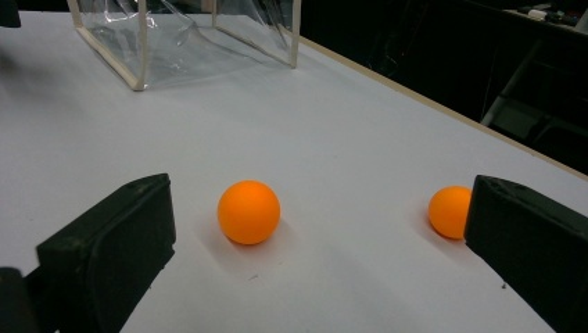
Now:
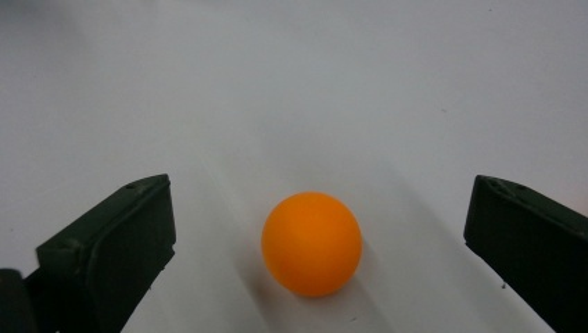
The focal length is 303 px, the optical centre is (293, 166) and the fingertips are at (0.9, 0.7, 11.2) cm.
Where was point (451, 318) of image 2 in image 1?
[344, 262]
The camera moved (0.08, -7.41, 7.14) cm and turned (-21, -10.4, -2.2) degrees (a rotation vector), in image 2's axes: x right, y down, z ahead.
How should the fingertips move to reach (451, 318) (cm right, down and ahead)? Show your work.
Same point in image 1: (344, 262)
Lens distortion: small
With the camera's turn undone = (344, 262) rotated by (21, 10.4, 2.2) degrees = (398, 152)
Parallax in y = 152 - 318 = -166 px
Pixels from centre = 152 - 166 = -14 px
Depth = (focal length · move down - pixels from centre · move ahead) / parallax = (303 · (-7.41) - (-14) · 7.14) / (-166) = (-2245.23 - (-99.96)) / (-166) = -2145.27 / (-166) = 12.9 cm
Right of the camera = (x - centre x) · depth / focal length = (451 - 293) · 12.9 / 303 = 6.7 cm
Down from the camera = (y - centre y) · depth / focal length = (318 - 166) · 12.9 / 303 = 6.5 cm
Offset = (right, down, depth) - fingertips = (6.7, 6.5, 12.9) - (0.9, 0.7, 11.2) = (5.8, 5.8, 1.7) cm
Would closing now pinch that exact spot? no
